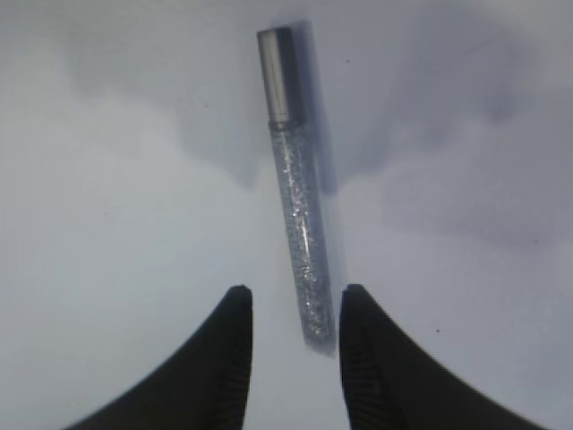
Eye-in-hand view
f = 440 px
The gap from the gripper tips to the glitter glue stick at pixel (295,196) is around 2 inches.
